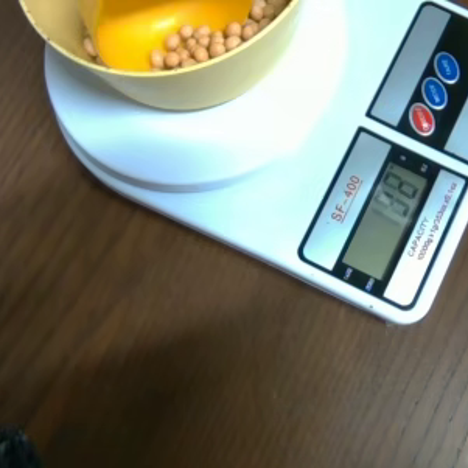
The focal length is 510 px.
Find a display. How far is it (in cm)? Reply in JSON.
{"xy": [395, 199], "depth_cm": 22.4}
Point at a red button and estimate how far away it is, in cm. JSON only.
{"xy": [420, 115], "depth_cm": 23.0}
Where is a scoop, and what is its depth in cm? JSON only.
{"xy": [129, 25], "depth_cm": 21.4}
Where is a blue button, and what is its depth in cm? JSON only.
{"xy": [448, 69], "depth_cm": 23.4}
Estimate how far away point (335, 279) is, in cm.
21.7
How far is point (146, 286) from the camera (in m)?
0.244
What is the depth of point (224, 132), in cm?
21.8
